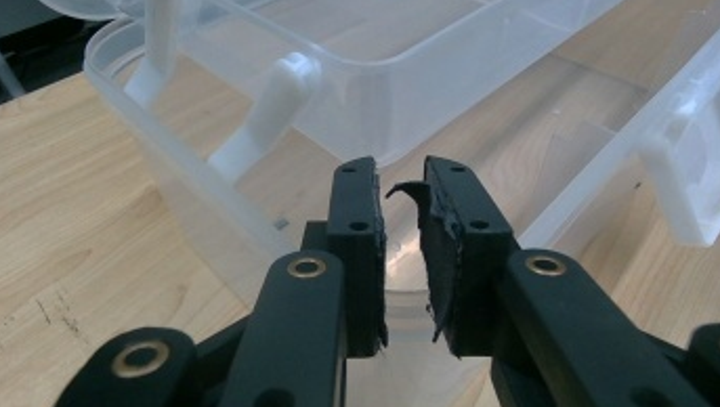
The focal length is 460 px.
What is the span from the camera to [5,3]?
50.81 inches

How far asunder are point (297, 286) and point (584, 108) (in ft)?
1.01

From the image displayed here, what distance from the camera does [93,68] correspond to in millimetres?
195

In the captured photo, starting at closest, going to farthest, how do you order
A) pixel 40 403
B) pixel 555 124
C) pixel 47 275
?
1. pixel 40 403
2. pixel 47 275
3. pixel 555 124

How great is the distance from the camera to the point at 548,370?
6.0 centimetres

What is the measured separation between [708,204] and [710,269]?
0.217 ft

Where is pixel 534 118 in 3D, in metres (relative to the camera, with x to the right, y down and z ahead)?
(0.119, -0.058, 0.308)

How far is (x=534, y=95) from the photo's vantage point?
1.074ft

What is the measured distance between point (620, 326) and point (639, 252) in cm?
20.2

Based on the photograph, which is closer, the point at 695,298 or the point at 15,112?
the point at 695,298

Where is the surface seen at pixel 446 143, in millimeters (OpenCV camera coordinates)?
(55, -38, 292)

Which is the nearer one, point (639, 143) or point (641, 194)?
point (639, 143)

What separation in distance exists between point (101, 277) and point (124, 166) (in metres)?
0.09

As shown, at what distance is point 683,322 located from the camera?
0.665 ft

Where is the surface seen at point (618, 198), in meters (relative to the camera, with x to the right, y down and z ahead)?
(0.139, -0.003, 0.241)

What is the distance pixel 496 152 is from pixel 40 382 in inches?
10.39

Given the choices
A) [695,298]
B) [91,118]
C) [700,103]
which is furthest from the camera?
[91,118]

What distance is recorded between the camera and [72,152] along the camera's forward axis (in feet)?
0.99

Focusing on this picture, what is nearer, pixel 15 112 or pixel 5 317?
pixel 5 317

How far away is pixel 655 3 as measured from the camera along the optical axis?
16.96 inches

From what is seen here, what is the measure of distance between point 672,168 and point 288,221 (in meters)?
0.18

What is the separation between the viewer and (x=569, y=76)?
344 mm

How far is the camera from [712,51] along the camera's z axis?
0.559ft
